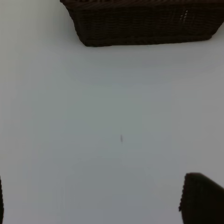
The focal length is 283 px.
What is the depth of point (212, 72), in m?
0.461
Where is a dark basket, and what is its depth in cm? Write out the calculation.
Pixel: (143, 23)
Endpoints: (73, 23), (222, 23)
Span in the image = 222 - 73 = 149 px
Physical span ~ 23.3 cm
Distance = focal length * physical span / span in the image = 283 * 23.3 / 149 = 44.3 cm
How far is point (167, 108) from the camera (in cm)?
41.9
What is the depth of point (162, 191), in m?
0.344
